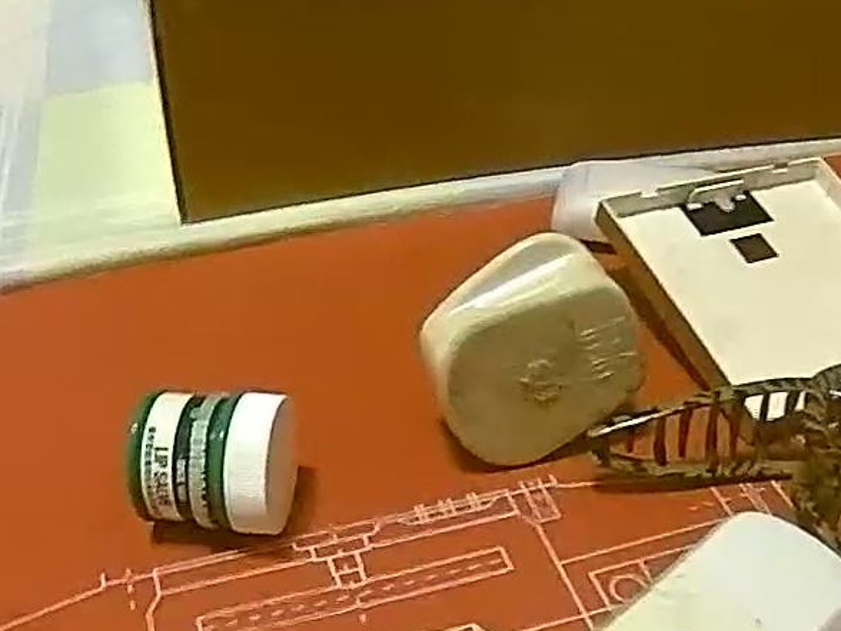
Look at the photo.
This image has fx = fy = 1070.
Measured in real life, the narrower of the green-and-white jar and the beige plug is the green-and-white jar.
In this shot, the vertical image direction of the open cardboard box at (579, 0) with respect to the green-and-white jar is up.
For the open cardboard box at (579, 0) to get to the green-and-white jar, it must be dragged across the image to the left.
